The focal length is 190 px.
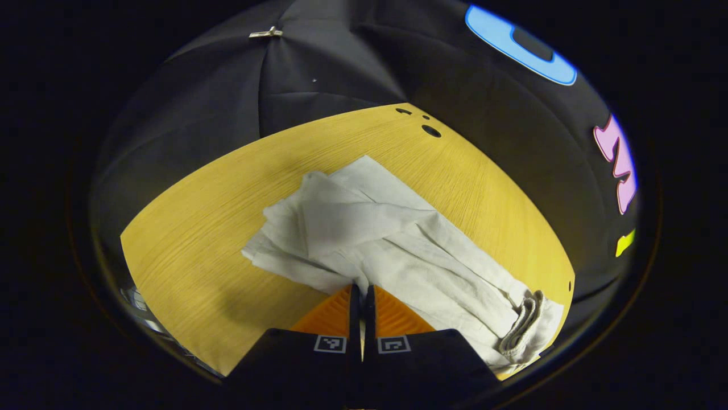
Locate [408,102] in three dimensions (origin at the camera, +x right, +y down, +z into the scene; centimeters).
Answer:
(13.7, -37.0, 46.0)

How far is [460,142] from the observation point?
0.39 metres

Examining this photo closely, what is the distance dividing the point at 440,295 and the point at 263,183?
214 mm

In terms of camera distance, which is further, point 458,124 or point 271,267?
point 458,124

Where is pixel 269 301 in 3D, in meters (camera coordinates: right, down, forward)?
(-0.071, 0.080, 0.108)

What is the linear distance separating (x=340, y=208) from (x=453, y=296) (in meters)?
0.14

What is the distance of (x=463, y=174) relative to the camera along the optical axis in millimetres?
290

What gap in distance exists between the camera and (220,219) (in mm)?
134

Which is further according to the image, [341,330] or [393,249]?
[393,249]

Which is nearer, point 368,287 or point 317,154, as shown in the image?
point 368,287

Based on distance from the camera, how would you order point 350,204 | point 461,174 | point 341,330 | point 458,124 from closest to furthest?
point 341,330 → point 350,204 → point 461,174 → point 458,124

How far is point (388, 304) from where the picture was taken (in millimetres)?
97

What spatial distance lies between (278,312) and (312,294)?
0.03 m

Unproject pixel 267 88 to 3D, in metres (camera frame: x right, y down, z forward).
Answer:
(-0.271, -0.383, 0.348)

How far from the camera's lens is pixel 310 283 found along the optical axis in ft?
0.41

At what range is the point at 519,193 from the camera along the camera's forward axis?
34.7 cm

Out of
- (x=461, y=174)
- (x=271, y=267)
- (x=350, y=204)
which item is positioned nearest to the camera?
(x=271, y=267)

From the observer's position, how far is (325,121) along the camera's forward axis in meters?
0.28

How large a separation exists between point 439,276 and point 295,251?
12.8cm

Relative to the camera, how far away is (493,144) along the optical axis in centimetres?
36.8

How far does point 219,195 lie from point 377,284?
0.18 metres

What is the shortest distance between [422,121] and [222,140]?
1.839 feet

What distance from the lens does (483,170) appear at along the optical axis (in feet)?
1.10
